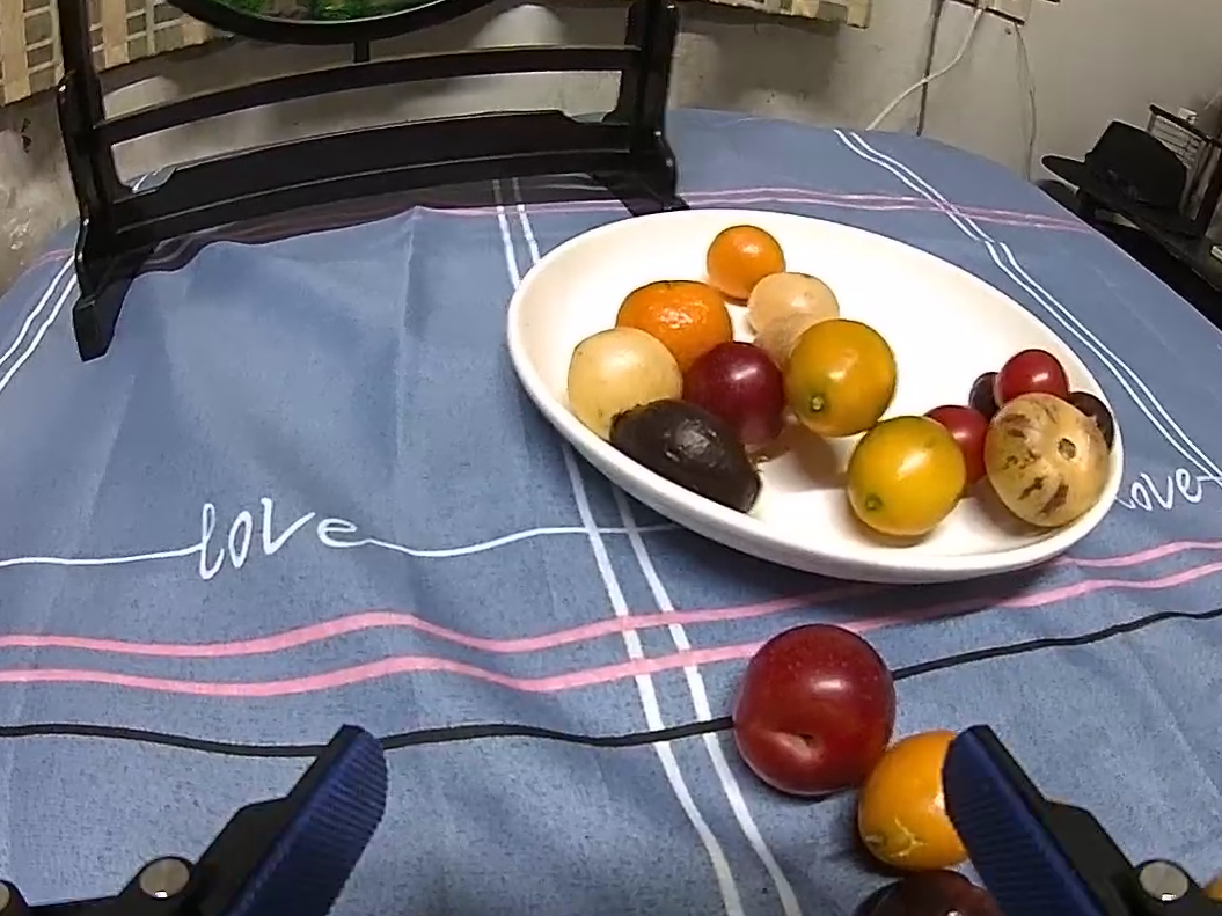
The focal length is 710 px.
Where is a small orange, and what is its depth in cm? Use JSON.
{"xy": [683, 315], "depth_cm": 25.1}
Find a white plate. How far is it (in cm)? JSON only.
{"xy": [948, 325], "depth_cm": 33.2}
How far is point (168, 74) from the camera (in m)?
0.67
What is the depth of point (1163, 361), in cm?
36.1
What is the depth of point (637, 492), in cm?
20.5
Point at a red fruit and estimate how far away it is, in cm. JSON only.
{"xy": [812, 712], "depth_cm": 15.5}
